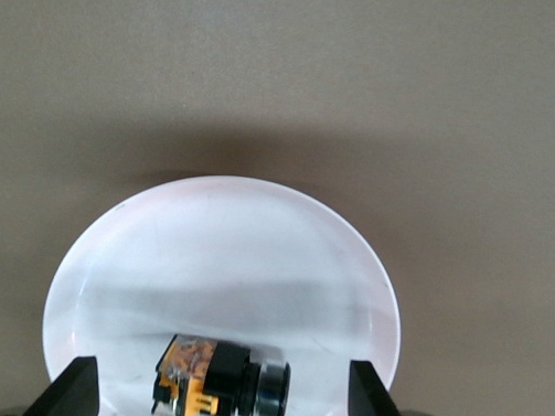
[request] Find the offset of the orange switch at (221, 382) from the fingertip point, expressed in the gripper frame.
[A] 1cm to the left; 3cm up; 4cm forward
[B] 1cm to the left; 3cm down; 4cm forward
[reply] [B]
